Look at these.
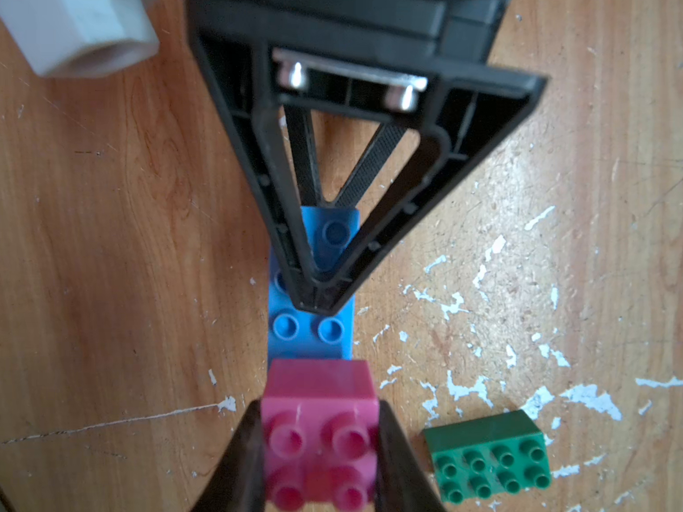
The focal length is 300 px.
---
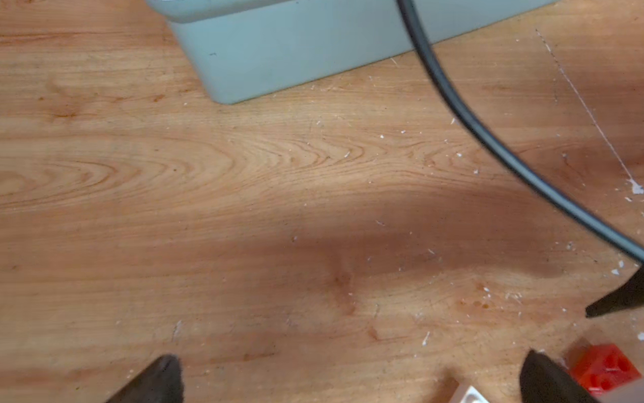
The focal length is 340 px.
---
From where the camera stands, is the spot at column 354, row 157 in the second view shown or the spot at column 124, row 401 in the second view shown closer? The spot at column 124, row 401 in the second view shown
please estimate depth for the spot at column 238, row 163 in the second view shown 10.5 inches
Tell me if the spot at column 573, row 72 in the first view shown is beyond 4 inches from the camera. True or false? True
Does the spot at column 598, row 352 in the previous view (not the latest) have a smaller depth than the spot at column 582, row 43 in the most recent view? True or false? True
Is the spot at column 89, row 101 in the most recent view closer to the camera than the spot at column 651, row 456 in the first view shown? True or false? False
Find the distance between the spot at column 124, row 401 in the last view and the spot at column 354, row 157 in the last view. 8.4 inches
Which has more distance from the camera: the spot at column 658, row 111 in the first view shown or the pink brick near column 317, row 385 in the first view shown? The spot at column 658, row 111 in the first view shown
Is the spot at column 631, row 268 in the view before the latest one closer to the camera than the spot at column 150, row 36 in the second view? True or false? True
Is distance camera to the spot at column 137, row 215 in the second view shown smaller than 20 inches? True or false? True
